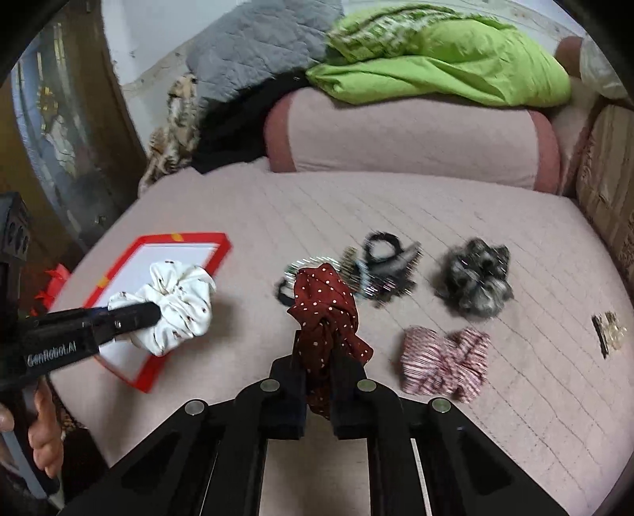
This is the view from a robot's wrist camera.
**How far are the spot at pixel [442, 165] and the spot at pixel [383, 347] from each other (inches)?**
Around 17.5 inches.

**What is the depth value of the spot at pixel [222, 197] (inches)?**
Around 21.1 inches.

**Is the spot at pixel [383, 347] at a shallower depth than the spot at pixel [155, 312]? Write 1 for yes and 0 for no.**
0

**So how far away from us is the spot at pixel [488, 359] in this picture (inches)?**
Around 7.5 inches.

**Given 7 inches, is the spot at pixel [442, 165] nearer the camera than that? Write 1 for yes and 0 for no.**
0

